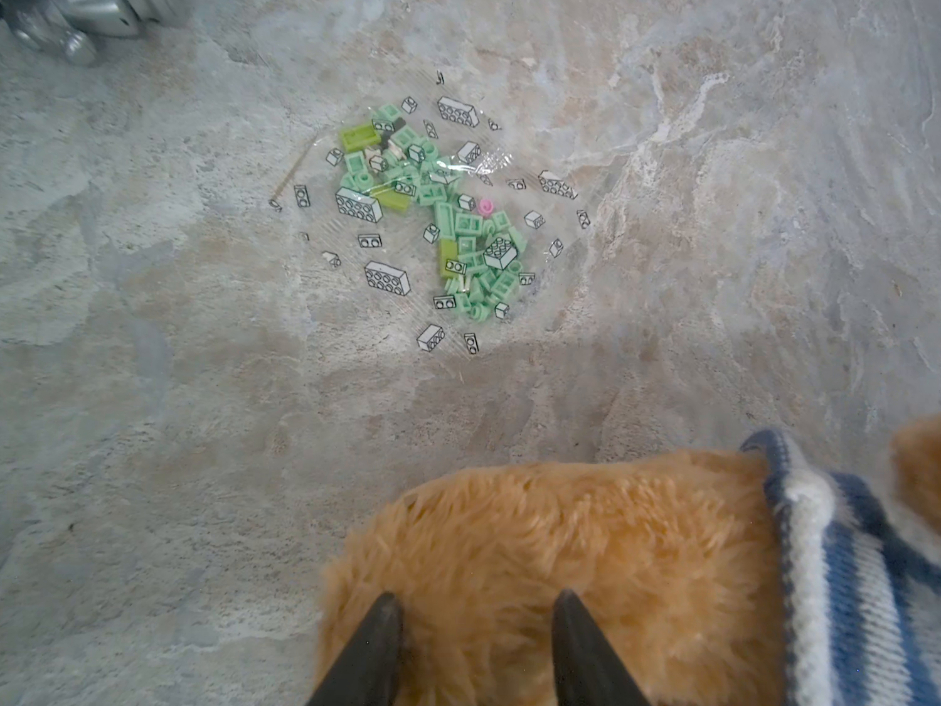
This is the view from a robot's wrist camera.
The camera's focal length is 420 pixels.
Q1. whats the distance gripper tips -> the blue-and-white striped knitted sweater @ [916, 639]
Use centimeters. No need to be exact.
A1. ~10cm

